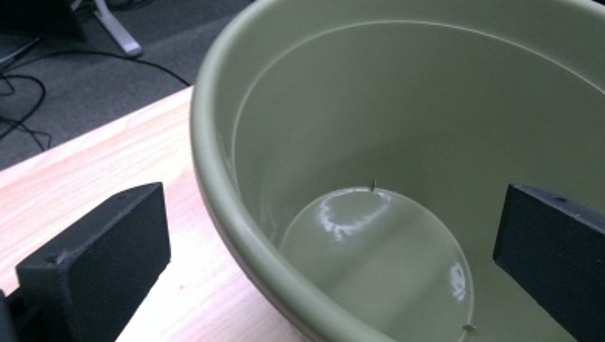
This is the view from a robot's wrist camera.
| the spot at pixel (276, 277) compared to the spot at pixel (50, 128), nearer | spot at pixel (276, 277) |
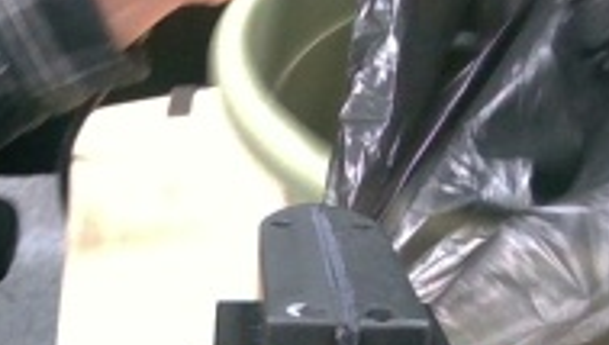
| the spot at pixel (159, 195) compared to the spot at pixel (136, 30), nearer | spot at pixel (136, 30) |
